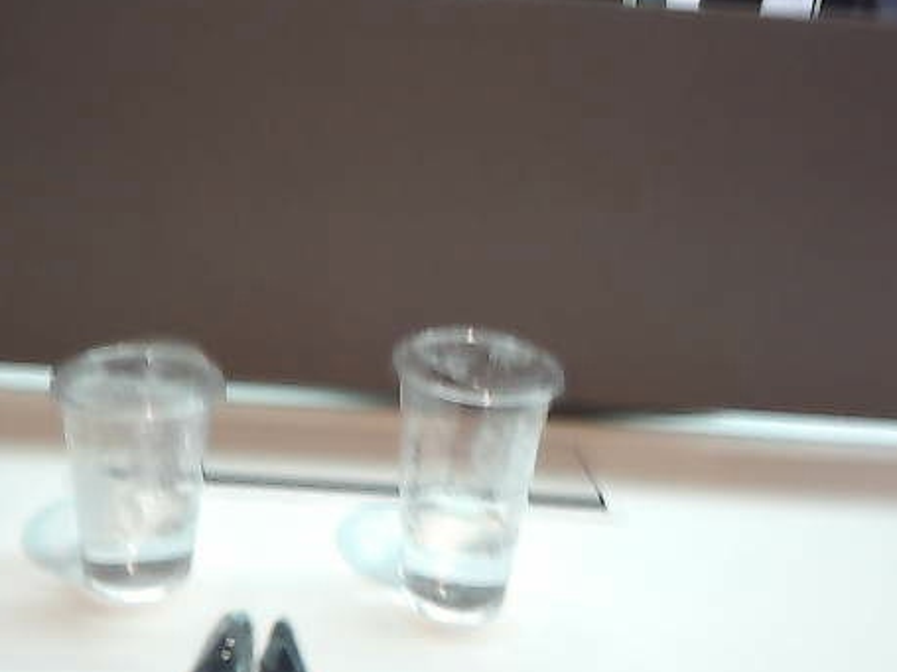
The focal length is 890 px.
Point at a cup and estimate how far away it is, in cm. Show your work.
Pixel: (480, 389)
Endpoints: (478, 328), (478, 623)
Size in pixels = 623 - 328 = 295 px
Real size ≈ 17.1 cm
Depth = focal length × real size / size in pixels = 890 × 17.1 / 295 = 51.6 cm
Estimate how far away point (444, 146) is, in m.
0.70
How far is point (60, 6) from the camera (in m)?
0.66
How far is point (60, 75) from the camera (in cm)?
67.9
